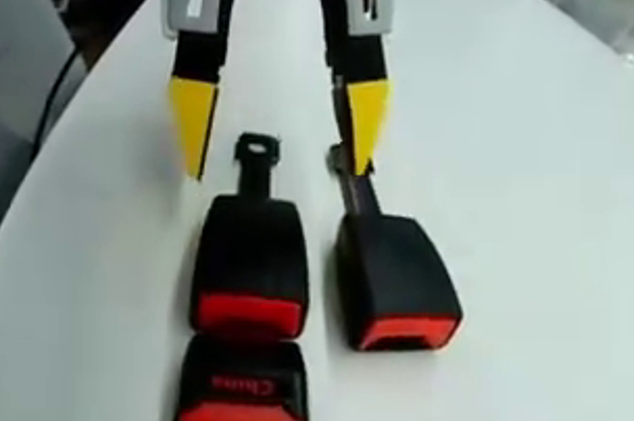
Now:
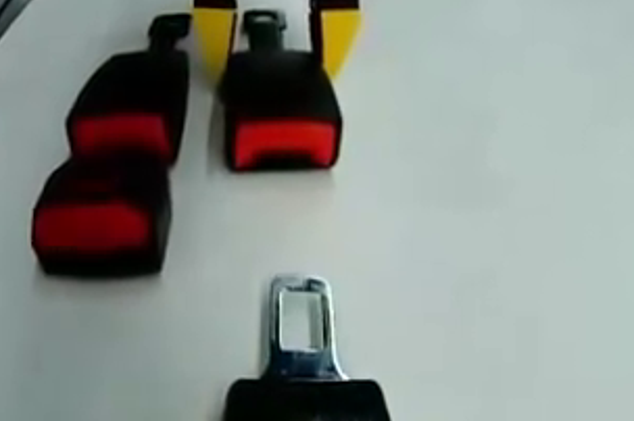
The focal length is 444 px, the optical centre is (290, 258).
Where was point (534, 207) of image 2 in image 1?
[592, 378]
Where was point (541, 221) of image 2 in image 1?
[596, 392]
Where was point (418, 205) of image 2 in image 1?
[507, 386]
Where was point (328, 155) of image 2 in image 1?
[445, 345]
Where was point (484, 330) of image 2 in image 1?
out of view
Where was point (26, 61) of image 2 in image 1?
[98, 160]
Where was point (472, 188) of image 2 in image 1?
[547, 365]
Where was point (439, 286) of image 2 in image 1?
out of view
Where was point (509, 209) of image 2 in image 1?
[574, 383]
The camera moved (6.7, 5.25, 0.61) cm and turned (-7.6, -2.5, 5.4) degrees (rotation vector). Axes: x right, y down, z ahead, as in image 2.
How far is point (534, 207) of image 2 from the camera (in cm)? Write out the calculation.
Match in image 1: (592, 378)
Lens distortion: too large to triangulate
Depth by eye ~ 20.6 cm
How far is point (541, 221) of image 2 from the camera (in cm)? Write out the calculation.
Match in image 1: (596, 392)
Lens distortion: too large to triangulate
Depth by eye ~ 20.1 cm
